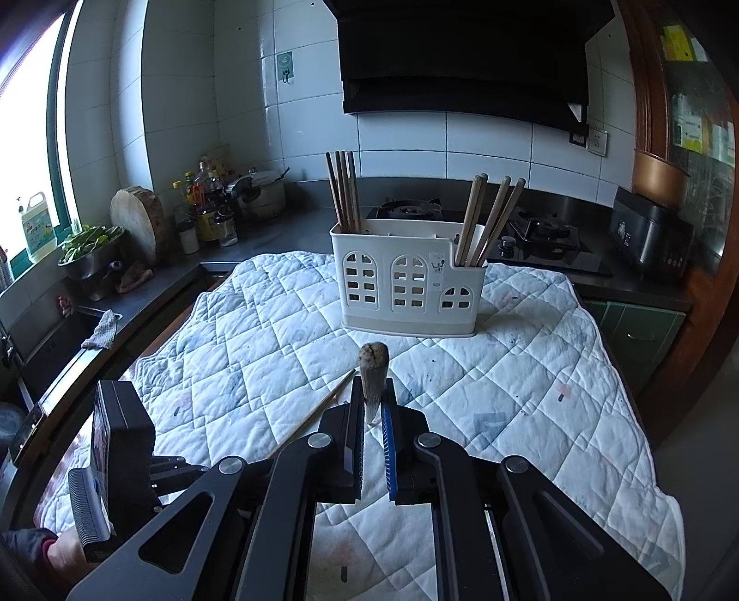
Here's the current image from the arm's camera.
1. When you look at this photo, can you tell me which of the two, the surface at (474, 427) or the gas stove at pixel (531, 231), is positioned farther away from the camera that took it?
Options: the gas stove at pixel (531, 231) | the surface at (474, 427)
the gas stove at pixel (531, 231)
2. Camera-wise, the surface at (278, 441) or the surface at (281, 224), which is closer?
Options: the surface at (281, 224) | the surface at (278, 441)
the surface at (278, 441)
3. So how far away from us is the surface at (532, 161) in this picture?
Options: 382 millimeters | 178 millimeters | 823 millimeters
823 millimeters
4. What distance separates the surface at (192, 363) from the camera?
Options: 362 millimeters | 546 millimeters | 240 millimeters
362 millimeters
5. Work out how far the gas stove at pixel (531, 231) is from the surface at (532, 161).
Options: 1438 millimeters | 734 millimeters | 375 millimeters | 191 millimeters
375 millimeters
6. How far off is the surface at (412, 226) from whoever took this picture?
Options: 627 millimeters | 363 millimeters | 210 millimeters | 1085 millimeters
363 millimeters
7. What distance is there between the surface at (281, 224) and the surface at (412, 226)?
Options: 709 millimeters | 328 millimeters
709 millimeters
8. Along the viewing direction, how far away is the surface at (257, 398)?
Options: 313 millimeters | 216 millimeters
313 millimeters
